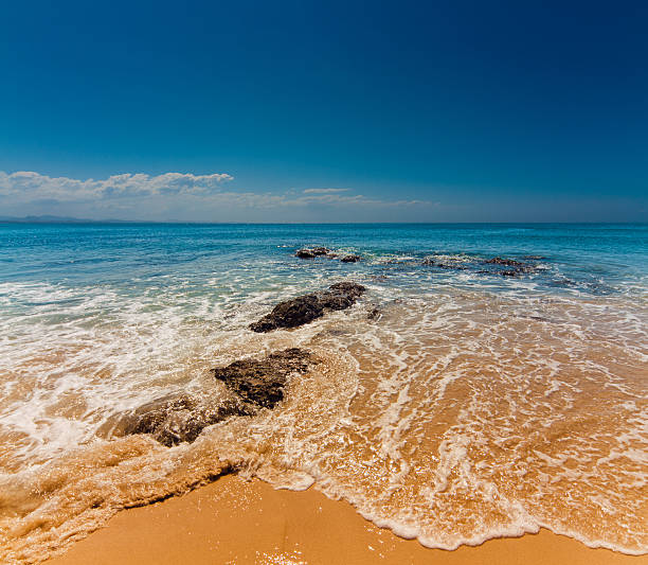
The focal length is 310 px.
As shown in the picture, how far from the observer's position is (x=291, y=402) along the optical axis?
5516 millimetres

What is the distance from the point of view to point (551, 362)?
707cm

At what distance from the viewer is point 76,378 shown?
6367 mm

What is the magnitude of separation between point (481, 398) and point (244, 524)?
14.7ft

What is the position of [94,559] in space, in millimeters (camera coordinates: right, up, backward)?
(-2252, -2714, -2996)

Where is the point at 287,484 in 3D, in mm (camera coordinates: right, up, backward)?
(-458, -2535, -3824)

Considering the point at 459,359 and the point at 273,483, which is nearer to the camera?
the point at 273,483

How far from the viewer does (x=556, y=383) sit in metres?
6.16

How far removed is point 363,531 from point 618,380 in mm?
6356

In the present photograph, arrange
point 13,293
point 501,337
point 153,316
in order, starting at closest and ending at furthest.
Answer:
point 501,337
point 153,316
point 13,293

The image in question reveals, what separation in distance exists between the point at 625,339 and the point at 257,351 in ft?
32.4

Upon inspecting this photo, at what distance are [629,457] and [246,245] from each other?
141ft

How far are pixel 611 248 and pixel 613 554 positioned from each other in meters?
44.9

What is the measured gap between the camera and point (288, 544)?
10.3 feet

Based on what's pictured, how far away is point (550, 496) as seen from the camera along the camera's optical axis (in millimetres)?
3643

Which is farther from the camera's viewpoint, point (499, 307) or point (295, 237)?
point (295, 237)

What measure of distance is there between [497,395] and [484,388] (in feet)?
0.93

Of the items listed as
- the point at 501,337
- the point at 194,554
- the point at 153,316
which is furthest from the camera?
the point at 153,316

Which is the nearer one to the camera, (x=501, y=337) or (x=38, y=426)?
(x=38, y=426)

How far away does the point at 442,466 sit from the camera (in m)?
4.07

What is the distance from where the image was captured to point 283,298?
43.8 feet

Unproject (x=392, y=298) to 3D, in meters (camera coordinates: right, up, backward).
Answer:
(2.95, -0.69, -13.20)

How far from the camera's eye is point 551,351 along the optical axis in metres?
7.63
